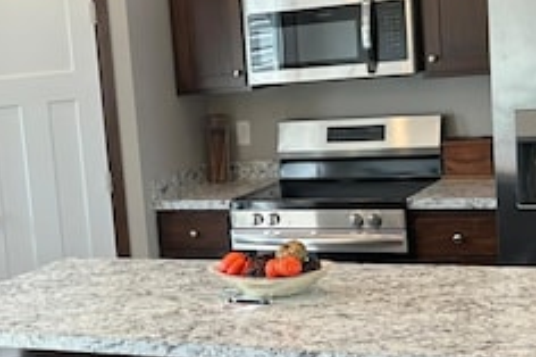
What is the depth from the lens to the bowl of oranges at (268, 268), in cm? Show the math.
Opposite edges: (219, 281), (324, 263)
True size across the line of sight ≈ 25.9 cm
Apparent size = √((324 - 219)² + (281 - 263)²) = 107 px
Focal length ≈ 1110 px
Distance from the camera = focal length × true size / apparent size = 1110 × 25.9 / 107 = 268.7 cm
